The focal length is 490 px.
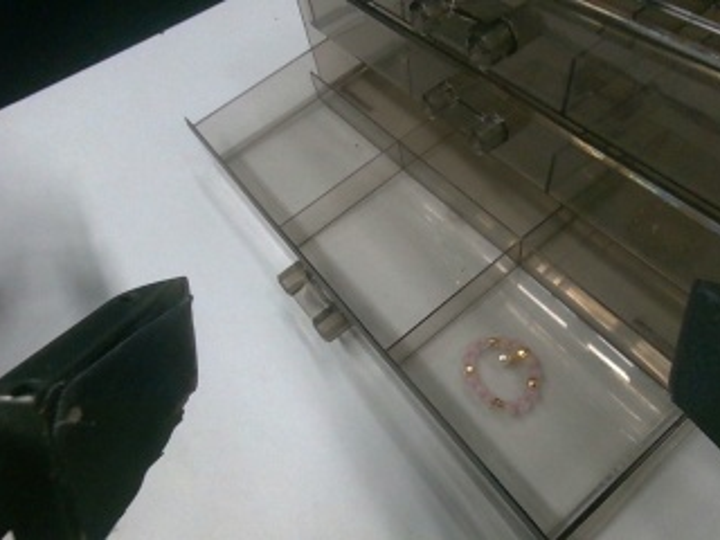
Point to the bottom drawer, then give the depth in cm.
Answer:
(356,212), 21.8 cm

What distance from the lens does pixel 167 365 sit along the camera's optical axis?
7.8cm

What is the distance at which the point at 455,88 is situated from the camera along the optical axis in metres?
0.166

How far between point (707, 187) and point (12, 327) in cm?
26.5

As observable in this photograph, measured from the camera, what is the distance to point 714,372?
0.074 m

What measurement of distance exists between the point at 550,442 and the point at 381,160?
0.136 meters

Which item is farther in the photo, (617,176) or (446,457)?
(446,457)

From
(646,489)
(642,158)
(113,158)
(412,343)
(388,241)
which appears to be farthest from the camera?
(113,158)

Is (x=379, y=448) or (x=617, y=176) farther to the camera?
(x=379, y=448)

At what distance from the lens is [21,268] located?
24.0cm

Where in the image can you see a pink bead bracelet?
[505, 376]

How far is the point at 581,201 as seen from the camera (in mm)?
146

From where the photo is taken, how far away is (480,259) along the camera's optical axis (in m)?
0.194

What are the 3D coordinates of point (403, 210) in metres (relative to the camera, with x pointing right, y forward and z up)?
(0.020, 0.213, 0.026)

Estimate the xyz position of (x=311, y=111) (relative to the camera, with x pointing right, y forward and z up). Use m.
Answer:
(-0.025, 0.256, 0.083)

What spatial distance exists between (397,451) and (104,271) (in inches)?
6.22

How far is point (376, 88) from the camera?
0.770ft

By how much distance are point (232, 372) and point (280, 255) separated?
0.054 meters

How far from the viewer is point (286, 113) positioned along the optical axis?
9.96 inches
